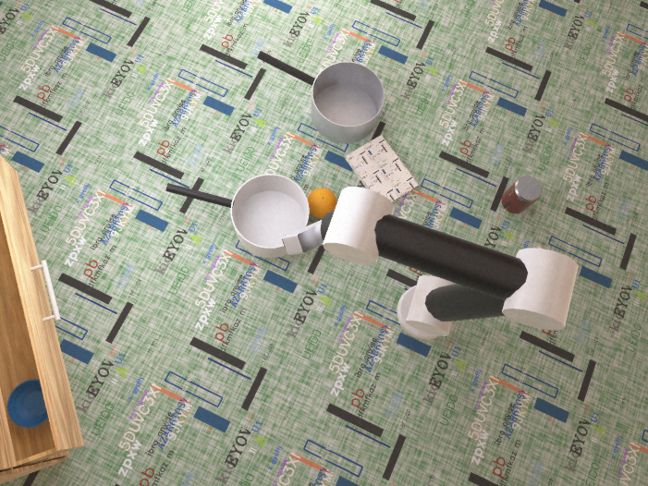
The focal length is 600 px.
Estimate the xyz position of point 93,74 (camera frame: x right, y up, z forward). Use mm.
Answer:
(-667, 489, 1717)

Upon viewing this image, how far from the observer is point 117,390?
1.493 metres

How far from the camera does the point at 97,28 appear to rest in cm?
175.7

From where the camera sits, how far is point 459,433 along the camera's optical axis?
1524mm

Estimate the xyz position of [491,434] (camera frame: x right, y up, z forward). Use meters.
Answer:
(0.422, -0.484, 1.529)

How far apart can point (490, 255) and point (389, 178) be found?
0.623 meters

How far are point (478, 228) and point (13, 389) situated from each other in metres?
1.228

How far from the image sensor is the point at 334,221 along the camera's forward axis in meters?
1.141

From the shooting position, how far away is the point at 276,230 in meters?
1.627

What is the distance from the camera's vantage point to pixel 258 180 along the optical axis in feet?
5.151

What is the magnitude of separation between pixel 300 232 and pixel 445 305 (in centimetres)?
38.2

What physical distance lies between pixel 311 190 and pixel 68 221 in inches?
25.94

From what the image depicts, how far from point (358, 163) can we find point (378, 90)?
0.699ft

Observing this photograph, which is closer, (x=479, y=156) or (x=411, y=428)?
(x=411, y=428)

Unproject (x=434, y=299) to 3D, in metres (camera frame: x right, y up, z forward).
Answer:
(0.257, -0.132, 1.406)

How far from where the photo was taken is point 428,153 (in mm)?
1722

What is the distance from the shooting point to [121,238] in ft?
5.233

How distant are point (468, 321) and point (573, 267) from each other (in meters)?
0.553

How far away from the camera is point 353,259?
1.177 meters
